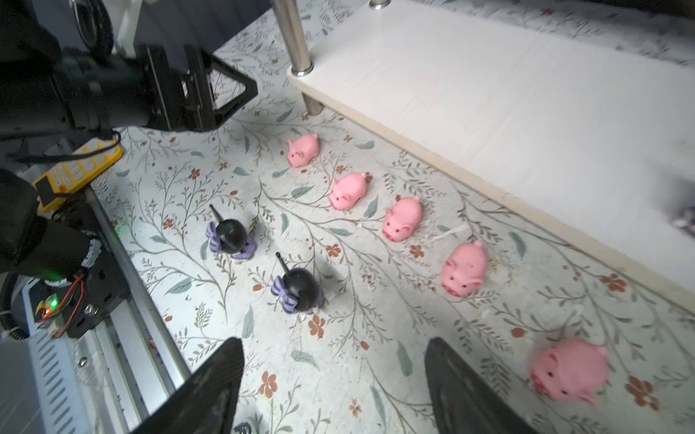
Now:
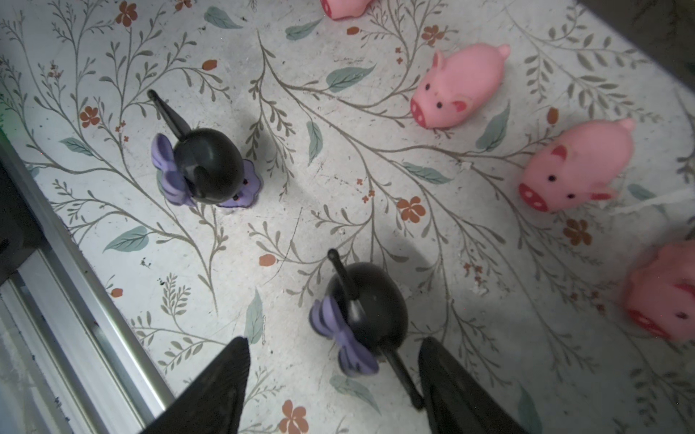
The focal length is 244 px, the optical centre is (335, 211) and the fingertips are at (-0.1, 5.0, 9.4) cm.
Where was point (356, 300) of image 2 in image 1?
[290, 277]
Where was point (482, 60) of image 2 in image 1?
[354, 178]
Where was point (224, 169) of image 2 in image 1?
[237, 235]
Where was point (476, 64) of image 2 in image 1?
[352, 180]
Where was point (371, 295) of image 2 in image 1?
[296, 275]
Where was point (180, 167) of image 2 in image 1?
[218, 235]
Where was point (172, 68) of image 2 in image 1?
[214, 196]
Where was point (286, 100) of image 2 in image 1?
[271, 204]
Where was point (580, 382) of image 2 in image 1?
[428, 333]
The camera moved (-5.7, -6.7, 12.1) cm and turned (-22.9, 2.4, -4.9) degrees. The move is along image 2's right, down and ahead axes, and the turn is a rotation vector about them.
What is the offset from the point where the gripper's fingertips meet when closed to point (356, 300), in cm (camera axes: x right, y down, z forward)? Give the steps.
Same point in image 1: (290, 277)
Lens distortion: small
Without the rotation = (290, 277) rotated by (22.9, -2.4, 4.9) degrees = (279, 174)
Shift in y = 174 - 300 = -126 px
Pixels from centre = 174 - 211 = -37 px
Depth = (focal length * move down - pixels from centre * move ahead) / shift = (244 * (-6.7) - (-37) * 12.1) / (-126) = (-1634.8 - (-447.7)) / (-126) = -1187.1 / (-126) = 9.4 cm
Right of the camera ~ 0.8 cm
Down from the camera ~ 3.2 cm
From the fingertips = (right, down, depth) - fingertips = (0.8, 3.2, 9.4) - (-0.1, 5.0, 9.4) = (0.9, -1.8, 0.0) cm
Between the fingers? maybe
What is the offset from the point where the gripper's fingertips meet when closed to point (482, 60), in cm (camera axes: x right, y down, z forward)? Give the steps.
Same point in image 1: (354, 178)
Lens distortion: small
Without the rotation = (354, 178) rotated by (22.9, -2.4, 4.9) degrees = (353, 69)
Shift in x = 353 - 482 = -129 px
Pixels from centre = 353 - 335 = 18 px
Depth = (focal length * move right - pixels from centre * move ahead) / shift = (244 * (-5.7) - 18 * 12.1) / (-129) = (-1390.8 - 217.8) / (-129) = -1608.6 / (-129) = 12.5 cm
Right of the camera ~ 7.6 cm
Down from the camera ~ -7.3 cm
From the fingertips = (right, down, depth) - fingertips = (7.6, -7.3, 12.5) - (-0.1, 5.0, 9.4) = (7.7, -12.3, 3.1) cm
Between the fingers? no
